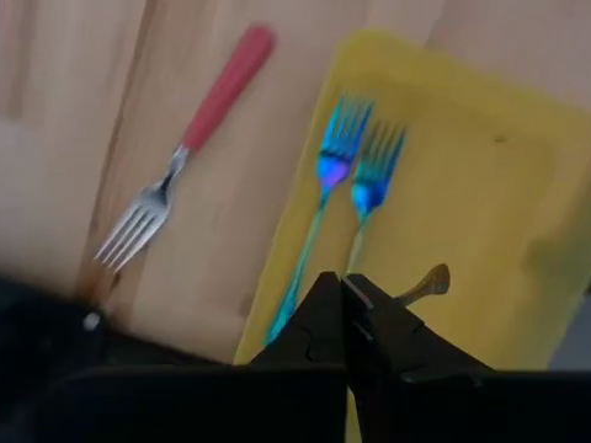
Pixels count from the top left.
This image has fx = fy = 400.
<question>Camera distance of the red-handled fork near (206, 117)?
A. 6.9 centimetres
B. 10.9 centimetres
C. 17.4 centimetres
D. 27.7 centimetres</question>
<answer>D. 27.7 centimetres</answer>
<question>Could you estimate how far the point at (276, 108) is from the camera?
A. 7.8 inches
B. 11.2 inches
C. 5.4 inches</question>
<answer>B. 11.2 inches</answer>
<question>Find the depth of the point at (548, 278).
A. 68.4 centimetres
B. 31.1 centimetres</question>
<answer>B. 31.1 centimetres</answer>
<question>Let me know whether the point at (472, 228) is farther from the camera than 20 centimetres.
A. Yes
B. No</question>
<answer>A. Yes</answer>
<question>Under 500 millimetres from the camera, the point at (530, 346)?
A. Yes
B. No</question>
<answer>A. Yes</answer>
